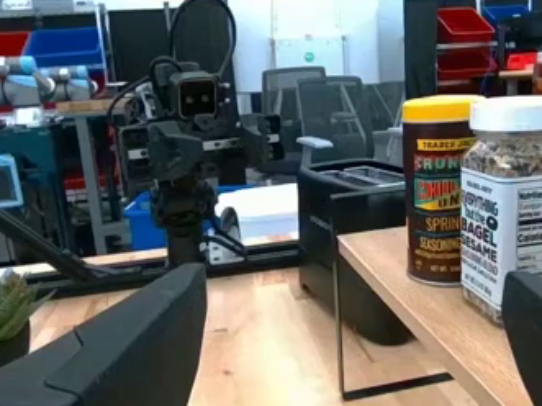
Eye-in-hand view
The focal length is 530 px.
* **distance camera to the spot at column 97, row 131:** 290.5 cm
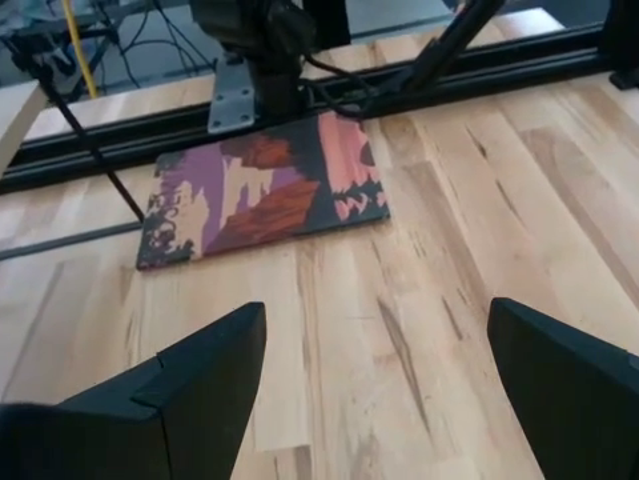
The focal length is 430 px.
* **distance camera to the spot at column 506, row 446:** 23.0 cm
